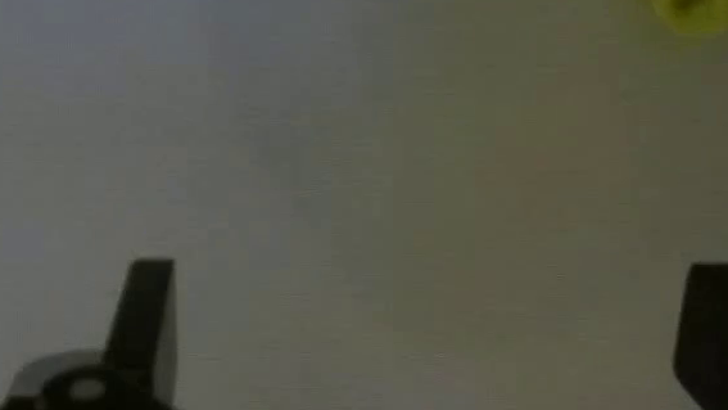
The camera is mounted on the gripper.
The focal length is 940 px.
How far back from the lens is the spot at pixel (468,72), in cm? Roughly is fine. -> approx. 43 centimeters
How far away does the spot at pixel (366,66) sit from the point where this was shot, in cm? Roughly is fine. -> approx. 43 centimeters
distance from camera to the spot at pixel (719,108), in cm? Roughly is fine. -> approx. 44 centimeters
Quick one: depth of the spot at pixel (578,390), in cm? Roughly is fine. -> approx. 52 centimeters
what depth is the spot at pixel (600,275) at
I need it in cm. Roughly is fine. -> approx. 49 centimeters
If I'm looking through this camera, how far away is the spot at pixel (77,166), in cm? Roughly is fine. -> approx. 46 centimeters
